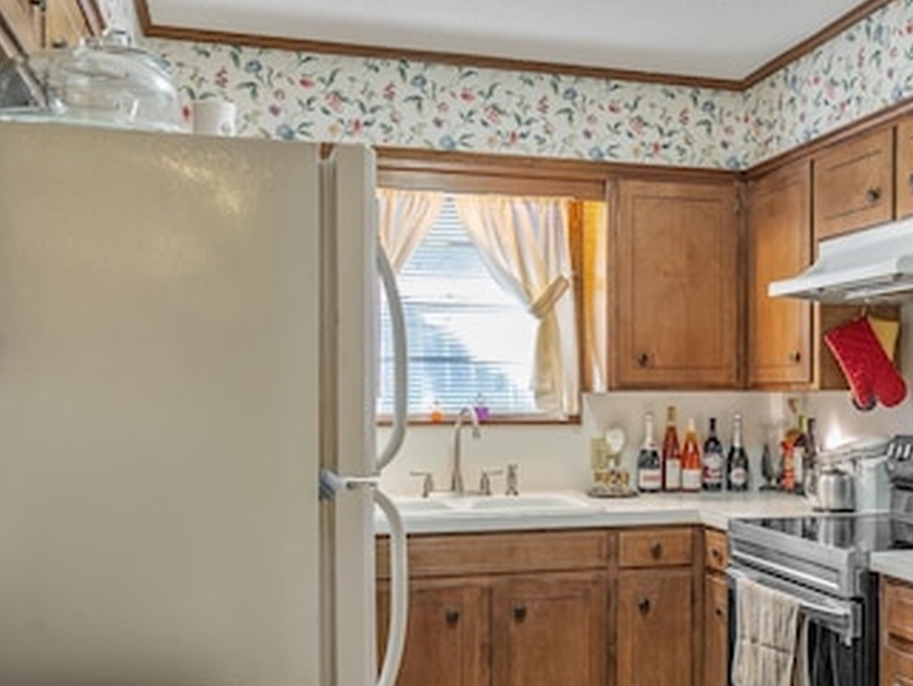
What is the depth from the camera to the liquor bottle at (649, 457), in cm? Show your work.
Edge pixels: (649, 413), (649, 492)
Actual size across the line of sight ≈ 31.7 cm
Size in pixels = 492 − 413 = 79 px
Focal length ≈ 1090 px
Depth = focal length × actual size ÷ size in pixels = 1090 × 31.7 ÷ 79 = 437.4 cm
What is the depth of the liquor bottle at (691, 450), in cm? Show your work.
Edge pixels: (692, 418), (691, 491)
Actual size across the line of sight ≈ 29.3 cm
Size in pixels = √((692 − 691)² + (491 − 418)²) = 73 px
Depth = focal length × actual size ÷ size in pixels = 1090 × 29.3 ÷ 73 = 437.5 cm
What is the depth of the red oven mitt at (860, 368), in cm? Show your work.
Edge pixels: (848, 320), (890, 408)
Actual size across the line of sight ≈ 32.9 cm
Size in pixels = √((890 − 848)² + (408 − 320)²) = 98 px
Depth = focal length × actual size ÷ size in pixels = 1090 × 32.9 ÷ 98 = 365.9 cm
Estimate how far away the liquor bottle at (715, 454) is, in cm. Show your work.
Edge pixels: (713, 417), (713, 491)
Actual size across the line of sight ≈ 29.6 cm
Size in pixels = 491 − 417 = 74 px
Depth = focal length × actual size ÷ size in pixels = 1090 × 29.6 ÷ 74 = 436.0 cm
